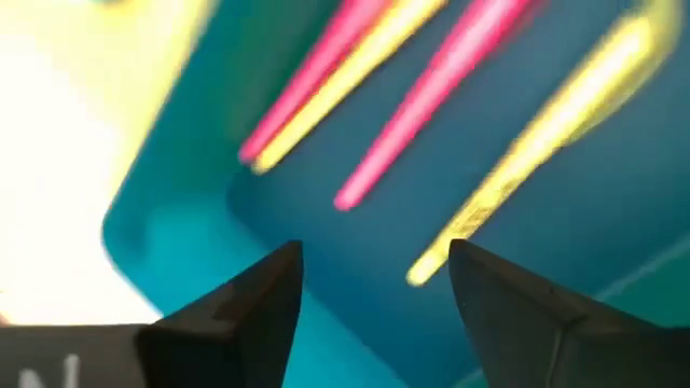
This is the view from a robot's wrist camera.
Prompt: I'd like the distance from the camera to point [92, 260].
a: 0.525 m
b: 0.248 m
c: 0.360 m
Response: b

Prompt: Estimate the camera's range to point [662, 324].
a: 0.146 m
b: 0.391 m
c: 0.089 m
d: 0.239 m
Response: a

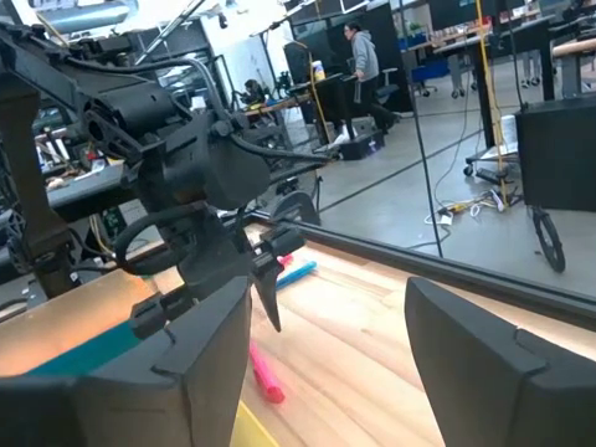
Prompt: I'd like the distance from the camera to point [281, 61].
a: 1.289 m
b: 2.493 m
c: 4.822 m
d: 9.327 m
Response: c

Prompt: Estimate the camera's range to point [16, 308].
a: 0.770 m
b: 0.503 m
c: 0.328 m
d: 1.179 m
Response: a

